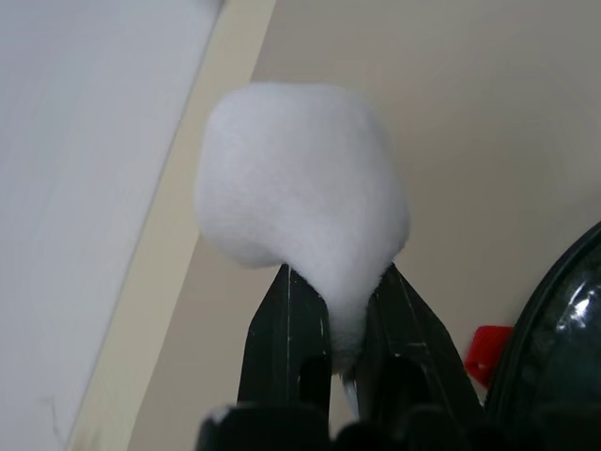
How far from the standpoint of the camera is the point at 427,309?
6.8cm

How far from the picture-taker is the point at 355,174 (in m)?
0.072

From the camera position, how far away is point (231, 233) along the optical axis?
7.9 cm

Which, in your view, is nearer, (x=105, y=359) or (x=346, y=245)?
(x=346, y=245)

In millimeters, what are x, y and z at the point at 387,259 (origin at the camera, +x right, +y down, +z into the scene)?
(17, 6, 71)

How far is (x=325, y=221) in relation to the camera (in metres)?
0.069

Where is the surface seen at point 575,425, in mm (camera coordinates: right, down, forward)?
(41, 30, 55)

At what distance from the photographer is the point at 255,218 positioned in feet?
0.246

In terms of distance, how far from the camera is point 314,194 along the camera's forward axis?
0.229ft

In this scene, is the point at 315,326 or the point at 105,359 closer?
the point at 315,326

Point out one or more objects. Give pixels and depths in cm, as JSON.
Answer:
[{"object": "soft white tuft", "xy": [301, 183], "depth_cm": 7.0}]

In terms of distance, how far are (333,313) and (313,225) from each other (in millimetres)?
16

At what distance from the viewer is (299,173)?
0.231 feet

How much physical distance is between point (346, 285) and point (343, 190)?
0.018m

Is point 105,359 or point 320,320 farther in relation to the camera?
point 105,359

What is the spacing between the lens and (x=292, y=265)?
0.071m
